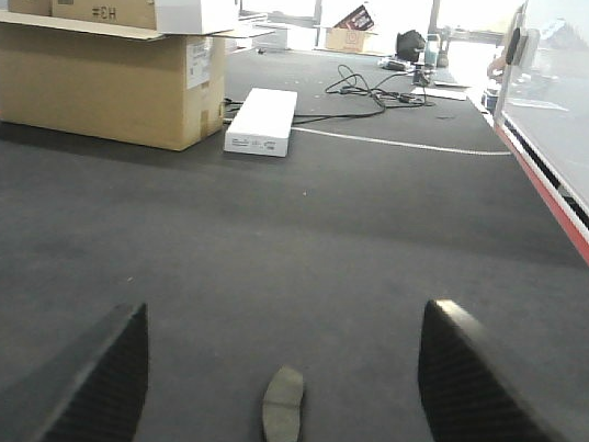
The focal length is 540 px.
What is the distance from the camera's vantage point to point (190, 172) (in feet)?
3.410

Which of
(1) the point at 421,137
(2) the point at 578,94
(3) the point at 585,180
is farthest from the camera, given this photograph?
(1) the point at 421,137

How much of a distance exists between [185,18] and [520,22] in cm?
120.4

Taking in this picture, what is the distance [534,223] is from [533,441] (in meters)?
0.961

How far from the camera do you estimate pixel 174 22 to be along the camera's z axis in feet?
3.289

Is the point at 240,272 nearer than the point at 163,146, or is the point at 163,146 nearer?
the point at 240,272

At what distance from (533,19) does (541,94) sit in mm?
391

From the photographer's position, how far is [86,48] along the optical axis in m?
1.108

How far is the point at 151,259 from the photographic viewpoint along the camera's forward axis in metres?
0.709

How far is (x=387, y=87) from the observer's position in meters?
2.261

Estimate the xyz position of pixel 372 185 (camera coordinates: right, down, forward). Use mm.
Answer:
(152, -69, 1063)

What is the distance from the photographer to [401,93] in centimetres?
206.3

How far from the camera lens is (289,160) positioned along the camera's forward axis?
117.4cm

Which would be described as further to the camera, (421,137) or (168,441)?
(421,137)

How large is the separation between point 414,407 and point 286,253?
31.0 cm

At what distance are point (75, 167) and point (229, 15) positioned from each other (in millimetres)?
479

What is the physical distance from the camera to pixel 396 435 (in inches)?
18.31

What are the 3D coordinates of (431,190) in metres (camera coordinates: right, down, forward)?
(0.269, -0.061, 1.073)

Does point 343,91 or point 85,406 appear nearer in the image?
point 85,406

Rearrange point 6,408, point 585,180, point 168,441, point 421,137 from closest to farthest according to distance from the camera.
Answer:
point 6,408
point 168,441
point 585,180
point 421,137

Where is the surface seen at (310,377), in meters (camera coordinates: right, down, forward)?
(0.016, 0.149, 0.523)

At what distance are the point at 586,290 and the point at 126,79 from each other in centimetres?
91.2

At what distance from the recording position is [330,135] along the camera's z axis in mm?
1415
